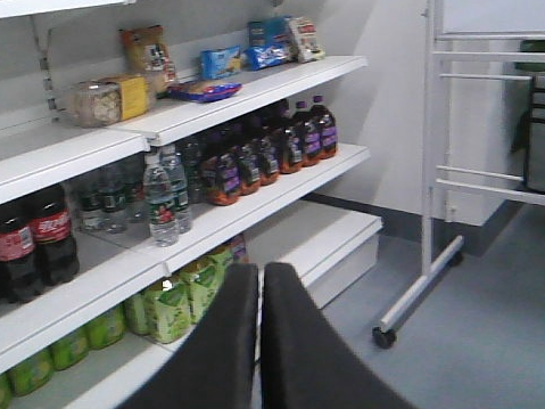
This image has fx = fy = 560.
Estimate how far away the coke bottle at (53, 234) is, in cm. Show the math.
Actual span ≈ 7.3 cm
Endpoints: (34, 238), (70, 231)
Apparent span = √((70 − 34)² + (238 − 231)²) = 37 px
Depth = focal length × actual span / apparent span = 560 × 7.3 / 37 = 110.5 cm
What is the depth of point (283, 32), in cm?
184.9
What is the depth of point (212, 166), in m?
1.484
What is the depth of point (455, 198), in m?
1.963
